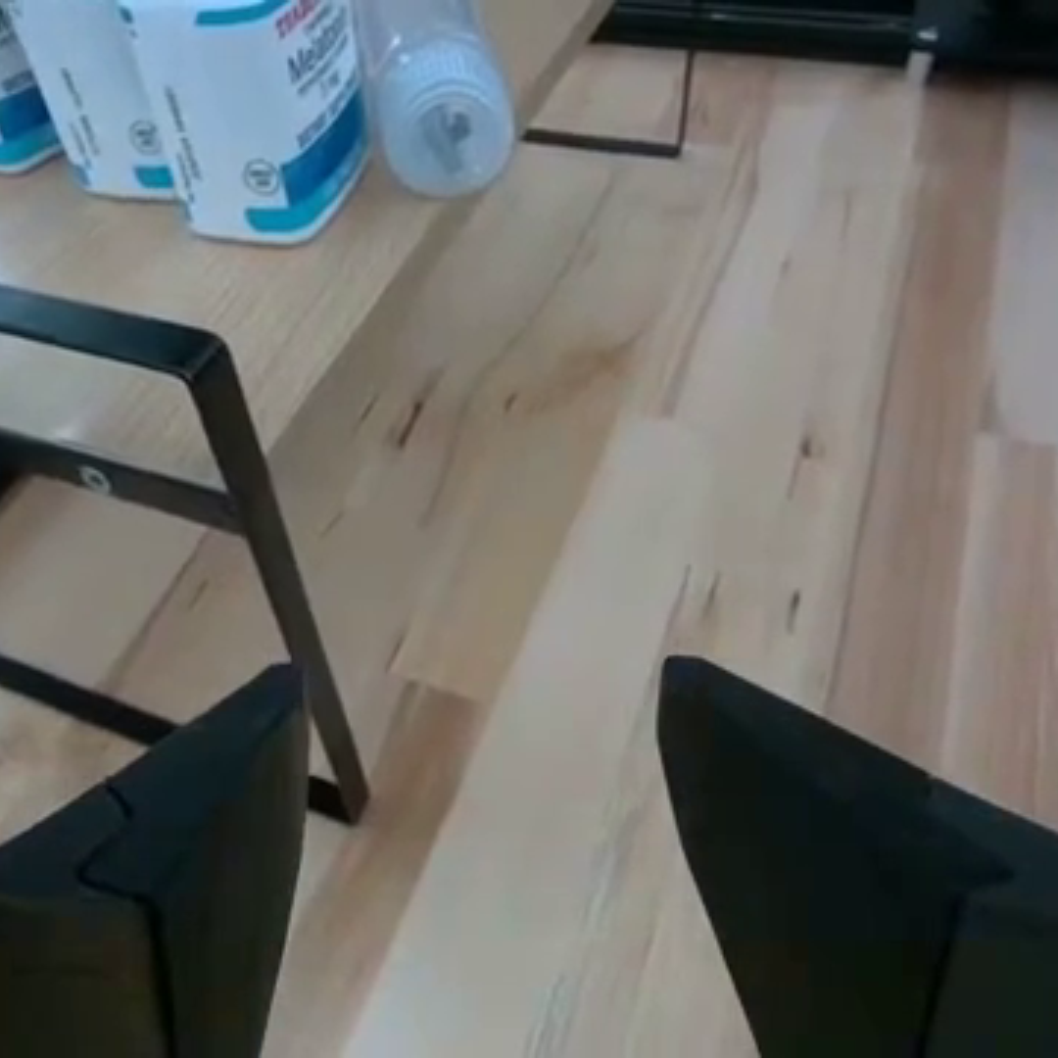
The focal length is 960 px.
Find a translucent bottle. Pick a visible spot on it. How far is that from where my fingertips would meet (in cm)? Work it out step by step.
Where the fingertips would meet: at (482, 706), depth ≈ 11.0 cm
Translucent bottle: at (433, 74), depth ≈ 21.8 cm
Forward = object depth - fingertip depth = 21.8 - 11.0 = 10.8 cm
Right of the fingertips ≈ -0.1 cm
Down from the fingertips ≈ -12.6 cm
Straight-line distance = √(forward² + right² + down²) = √(10.8² + (-0.1)² + (-12.6)²) = 16.6 cm
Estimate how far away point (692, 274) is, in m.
0.441
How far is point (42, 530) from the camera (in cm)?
38.2
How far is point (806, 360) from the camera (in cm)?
39.7
